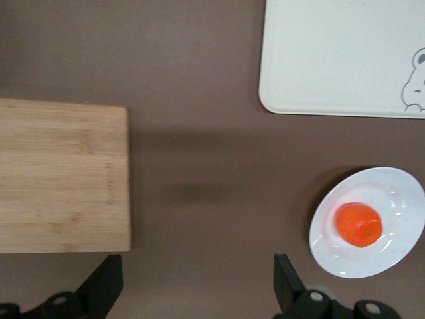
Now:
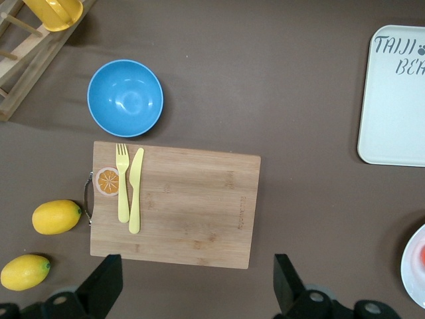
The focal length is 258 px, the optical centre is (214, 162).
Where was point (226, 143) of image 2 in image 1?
[77, 91]
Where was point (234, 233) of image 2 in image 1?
[104, 210]
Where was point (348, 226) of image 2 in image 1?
[251, 191]
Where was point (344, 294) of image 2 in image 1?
[251, 266]
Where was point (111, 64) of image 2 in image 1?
out of view
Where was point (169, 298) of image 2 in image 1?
[34, 293]
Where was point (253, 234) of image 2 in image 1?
[132, 209]
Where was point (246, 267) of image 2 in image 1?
[128, 249]
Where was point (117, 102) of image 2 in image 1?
out of view
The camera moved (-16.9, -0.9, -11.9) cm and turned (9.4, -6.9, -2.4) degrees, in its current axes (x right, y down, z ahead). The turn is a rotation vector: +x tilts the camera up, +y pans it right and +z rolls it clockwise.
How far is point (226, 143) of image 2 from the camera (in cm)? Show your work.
Match in image 1: (77, 91)
Lens distortion: small
Corrected for the turn = (77, 91) rotated by (-9.4, 6.9, 2.4) degrees = (120, 133)
Parallax in x = 120 - 226 = -106 px
Pixels from centre = 120 - 214 = -94 px
Depth = (focal length × move right - pixels from centre × move ahead) / parallax = (258 × (-16.9) - (-94) × (-11.9)) / (-106) = (-4360.2 - 1118.6) / (-106) = -5478.8 / (-106) = 51.7 cm
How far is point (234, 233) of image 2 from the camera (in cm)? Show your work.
Match in image 1: (104, 210)
Lens distortion: small
Corrected for the turn = (104, 210) rotated by (-9.4, 6.9, 2.4) degrees = (133, 248)
Parallax in x = 133 - 234 = -101 px
Pixels from centre = 133 - 214 = -81 px
Depth = (focal length × move right - pixels from centre × move ahead) / parallax = (258 × (-16.9) - (-81) × (-11.9)) / (-101) = (-4360.2 - 963.9) / (-101) = -5324.1 / (-101) = 52.7 cm
